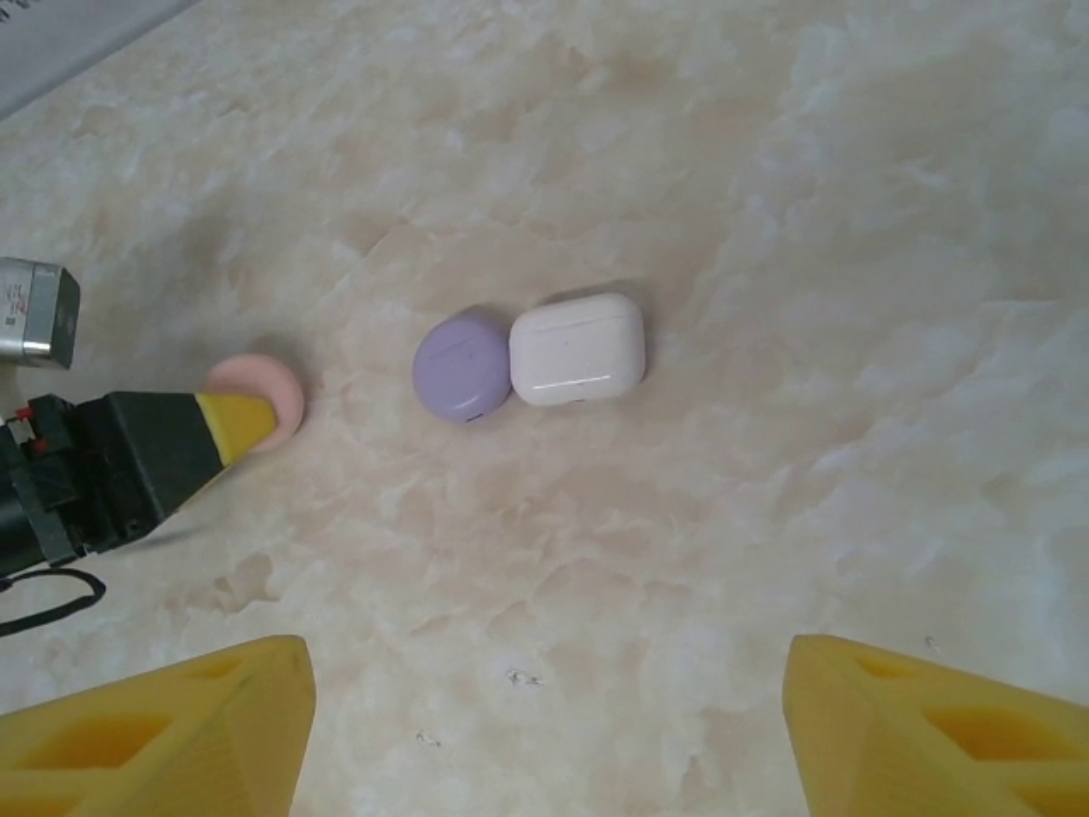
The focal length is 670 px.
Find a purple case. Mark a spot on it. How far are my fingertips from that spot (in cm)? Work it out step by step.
Where the fingertips would meet: at (549, 668), depth: about 9.3 cm
Purple case: at (463, 365), depth: about 29.8 cm
Forward = object depth - fingertip depth = 29.8 - 9.3 = 20.5 cm
Right of the fingertips: about -3.7 cm
Down from the fingertips: about -5.8 cm
Distance = sqrt(forward^2 + right^2 + down^2) = sqrt(20.5^2 + (-3.7)^2 + (-5.8)^2) = 21.6 cm
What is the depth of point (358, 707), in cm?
30.1
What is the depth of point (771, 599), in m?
0.247
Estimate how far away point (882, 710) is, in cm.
6.9
